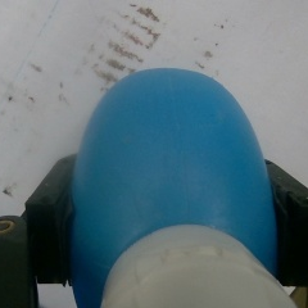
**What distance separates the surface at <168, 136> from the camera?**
~8.2 cm.

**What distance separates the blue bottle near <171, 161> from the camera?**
~7.8 cm.

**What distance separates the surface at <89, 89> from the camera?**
~21.5 cm.

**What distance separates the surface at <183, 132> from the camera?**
~8.4 cm.

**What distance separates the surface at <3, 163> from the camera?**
~21.8 cm.

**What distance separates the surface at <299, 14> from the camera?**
~21.9 cm.

